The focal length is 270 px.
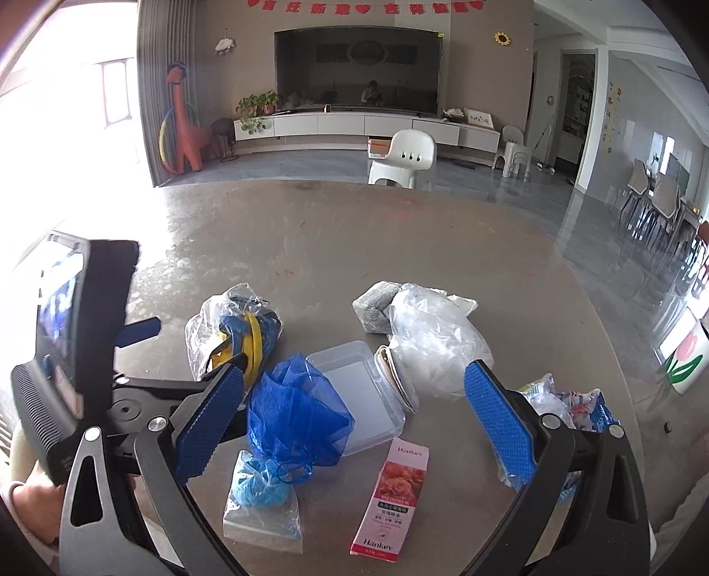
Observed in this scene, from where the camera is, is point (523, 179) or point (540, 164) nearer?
point (523, 179)

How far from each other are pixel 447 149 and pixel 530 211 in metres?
1.204

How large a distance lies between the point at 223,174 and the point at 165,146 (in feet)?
2.595

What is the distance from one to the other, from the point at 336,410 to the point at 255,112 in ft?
10.047

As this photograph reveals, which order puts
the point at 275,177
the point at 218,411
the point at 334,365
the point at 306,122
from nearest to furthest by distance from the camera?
the point at 218,411
the point at 334,365
the point at 275,177
the point at 306,122

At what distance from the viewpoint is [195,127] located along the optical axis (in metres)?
2.169

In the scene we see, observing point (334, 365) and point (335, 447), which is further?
point (334, 365)

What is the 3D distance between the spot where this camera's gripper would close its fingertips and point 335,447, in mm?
56

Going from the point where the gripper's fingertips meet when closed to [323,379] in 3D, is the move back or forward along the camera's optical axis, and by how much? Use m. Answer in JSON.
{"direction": "forward", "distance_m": 0.026}

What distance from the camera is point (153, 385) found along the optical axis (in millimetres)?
115

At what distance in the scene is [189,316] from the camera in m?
0.299

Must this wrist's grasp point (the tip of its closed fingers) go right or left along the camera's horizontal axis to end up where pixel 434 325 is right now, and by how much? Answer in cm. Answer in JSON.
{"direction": "right", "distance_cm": 5.7}

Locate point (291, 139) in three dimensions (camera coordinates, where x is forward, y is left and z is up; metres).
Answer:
(2.523, 0.678, 1.619)

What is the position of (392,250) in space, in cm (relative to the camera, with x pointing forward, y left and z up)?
(41.3, -5.7, 6.4)

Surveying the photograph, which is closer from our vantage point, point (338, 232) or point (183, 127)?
point (338, 232)

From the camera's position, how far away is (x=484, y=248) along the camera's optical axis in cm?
43.2

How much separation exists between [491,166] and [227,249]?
3.002 metres

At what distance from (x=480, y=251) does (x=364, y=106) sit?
254.1 centimetres

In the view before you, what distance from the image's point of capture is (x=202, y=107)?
2246mm

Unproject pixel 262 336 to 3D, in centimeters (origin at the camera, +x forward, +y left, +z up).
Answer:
(22.8, 8.1, -3.9)

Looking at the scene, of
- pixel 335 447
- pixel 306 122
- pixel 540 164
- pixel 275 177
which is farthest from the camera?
pixel 540 164

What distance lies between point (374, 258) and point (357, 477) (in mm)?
294

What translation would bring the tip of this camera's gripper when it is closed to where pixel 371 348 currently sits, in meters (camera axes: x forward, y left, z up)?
(0.144, -0.016, -0.021)

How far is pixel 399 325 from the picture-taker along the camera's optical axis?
0.207 meters

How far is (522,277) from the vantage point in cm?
37.3

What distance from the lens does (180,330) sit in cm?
28.1

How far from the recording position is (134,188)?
1.928 metres
